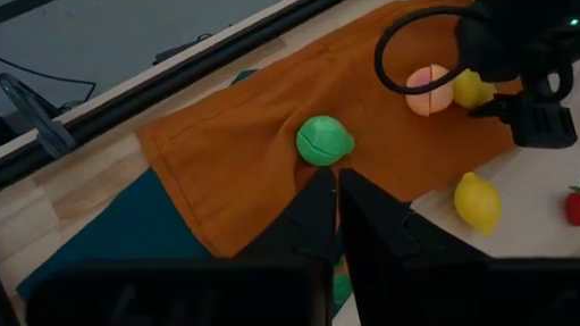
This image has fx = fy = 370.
If you covered the half of the photo that doesn't show the lemon seen at (477,201), which half would stay visible, right or left? Answer in JSON. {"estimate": "right"}
If a visual-servo error is the lemon seen at (477,201)'s pixel position minus the green fruit seen at (326,142)'s, does the x part of that error point left or right? Answer in JSON. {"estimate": "right"}
If you read the image row by row starting at the bottom edge, which of the green fruit seen at (326,142) or the lemon seen at (477,201) comes up first? Answer in JSON. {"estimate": "the lemon"}
